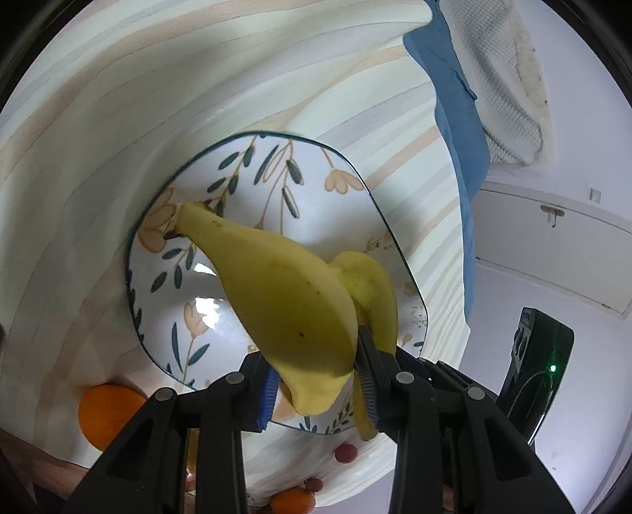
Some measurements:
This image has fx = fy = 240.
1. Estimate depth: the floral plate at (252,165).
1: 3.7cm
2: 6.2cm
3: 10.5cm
3
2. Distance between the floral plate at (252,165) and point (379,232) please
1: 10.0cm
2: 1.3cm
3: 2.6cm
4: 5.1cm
1
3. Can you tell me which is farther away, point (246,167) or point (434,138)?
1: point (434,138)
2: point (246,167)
1
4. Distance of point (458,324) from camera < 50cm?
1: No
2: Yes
2
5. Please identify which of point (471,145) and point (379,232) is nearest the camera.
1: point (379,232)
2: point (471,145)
1
